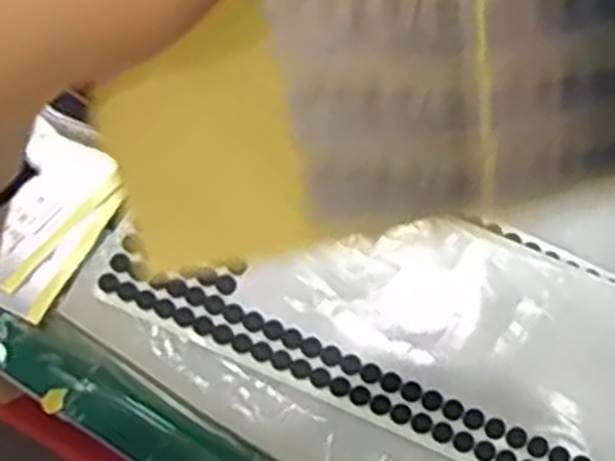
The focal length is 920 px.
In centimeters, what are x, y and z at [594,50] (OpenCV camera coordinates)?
(7.8, -5.0, 24.6)

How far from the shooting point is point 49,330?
1.644 ft

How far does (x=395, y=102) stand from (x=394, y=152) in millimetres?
17

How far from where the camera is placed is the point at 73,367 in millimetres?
493

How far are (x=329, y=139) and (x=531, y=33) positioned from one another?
65 millimetres

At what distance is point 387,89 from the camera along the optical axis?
0.26m

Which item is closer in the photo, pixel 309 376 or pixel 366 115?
pixel 366 115

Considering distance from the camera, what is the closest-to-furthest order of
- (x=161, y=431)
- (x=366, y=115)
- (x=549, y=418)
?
(x=366, y=115)
(x=549, y=418)
(x=161, y=431)

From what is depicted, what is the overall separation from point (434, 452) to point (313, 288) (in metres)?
0.10

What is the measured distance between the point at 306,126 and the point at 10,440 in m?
1.22

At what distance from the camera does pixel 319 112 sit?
267mm

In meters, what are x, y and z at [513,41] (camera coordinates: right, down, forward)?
(0.054, -0.050, 0.242)

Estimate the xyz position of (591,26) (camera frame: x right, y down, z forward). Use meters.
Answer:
(0.076, -0.055, 0.242)

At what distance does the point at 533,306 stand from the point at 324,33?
22.1 centimetres

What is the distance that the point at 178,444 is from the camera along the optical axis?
18.18 inches

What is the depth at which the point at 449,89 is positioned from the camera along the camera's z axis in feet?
0.83

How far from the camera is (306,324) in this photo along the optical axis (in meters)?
0.46

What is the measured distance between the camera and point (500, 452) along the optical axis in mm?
409

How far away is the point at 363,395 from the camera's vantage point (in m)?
0.44

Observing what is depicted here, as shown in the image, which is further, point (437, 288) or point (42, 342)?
point (42, 342)

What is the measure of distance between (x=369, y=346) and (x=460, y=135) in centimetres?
20.0

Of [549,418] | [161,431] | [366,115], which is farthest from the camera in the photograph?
[161,431]
